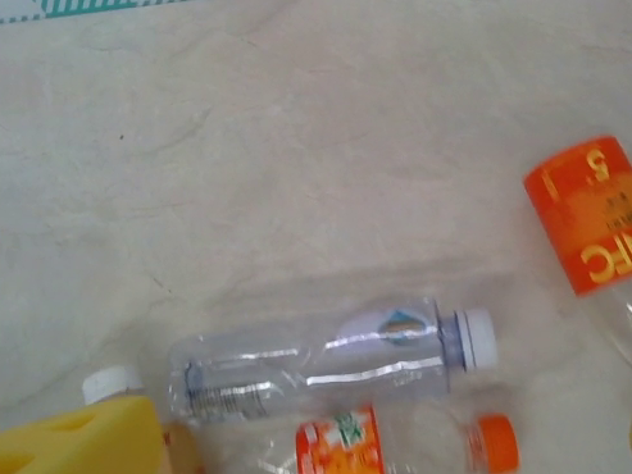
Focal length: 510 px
Q: Relative to where the hand is now, is the orange NFC bottle at [609, 241] left or right?
A: Right
Q: Along the gripper's pointing direction, would the orange NFC bottle at [609, 241] lie beyond a 20 in advance? (yes/no)
A: No
